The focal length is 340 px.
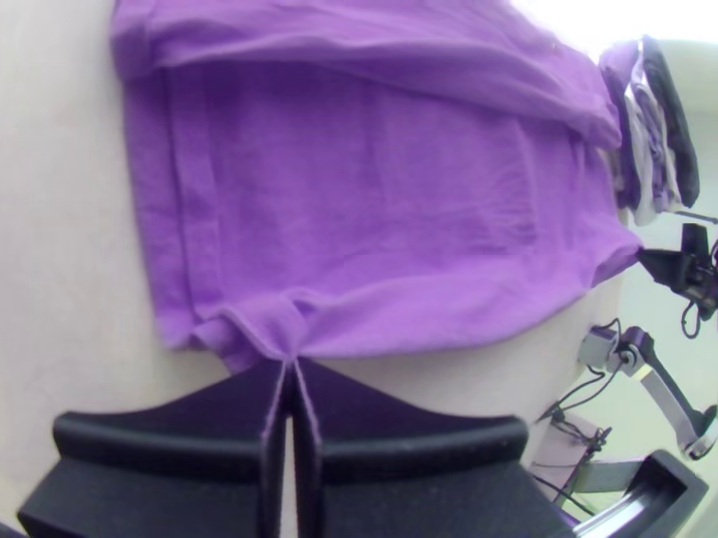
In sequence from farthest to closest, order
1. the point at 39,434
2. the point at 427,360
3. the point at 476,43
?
the point at 427,360
the point at 476,43
the point at 39,434

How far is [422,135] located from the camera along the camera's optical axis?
217 millimetres

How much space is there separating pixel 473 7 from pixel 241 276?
0.29 meters

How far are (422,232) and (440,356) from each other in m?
0.11

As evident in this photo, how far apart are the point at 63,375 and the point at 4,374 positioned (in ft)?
0.13

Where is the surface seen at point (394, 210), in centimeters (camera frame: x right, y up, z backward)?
(2.3, 3.6, -21.4)

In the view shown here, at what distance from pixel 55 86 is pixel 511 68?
31.0cm

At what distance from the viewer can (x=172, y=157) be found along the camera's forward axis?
5.39 inches

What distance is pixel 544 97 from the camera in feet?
0.85

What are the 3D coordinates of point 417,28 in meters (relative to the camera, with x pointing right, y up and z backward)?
(0.047, 0.157, -0.186)

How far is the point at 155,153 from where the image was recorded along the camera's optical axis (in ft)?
0.43

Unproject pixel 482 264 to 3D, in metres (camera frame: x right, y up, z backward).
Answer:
(0.101, 0.004, -0.268)

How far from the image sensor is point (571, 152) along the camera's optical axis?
35.6cm

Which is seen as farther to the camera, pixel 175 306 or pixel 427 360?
pixel 427 360

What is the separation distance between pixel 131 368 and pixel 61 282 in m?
0.06

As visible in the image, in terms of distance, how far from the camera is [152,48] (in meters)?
0.11

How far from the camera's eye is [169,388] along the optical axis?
15.7 centimetres

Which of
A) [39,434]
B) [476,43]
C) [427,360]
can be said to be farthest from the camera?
[427,360]

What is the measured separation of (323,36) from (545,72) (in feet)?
0.80

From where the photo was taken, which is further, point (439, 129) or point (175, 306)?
point (439, 129)

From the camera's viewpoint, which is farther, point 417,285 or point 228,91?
point 417,285

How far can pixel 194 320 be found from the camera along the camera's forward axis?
6.14 inches

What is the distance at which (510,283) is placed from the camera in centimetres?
27.9
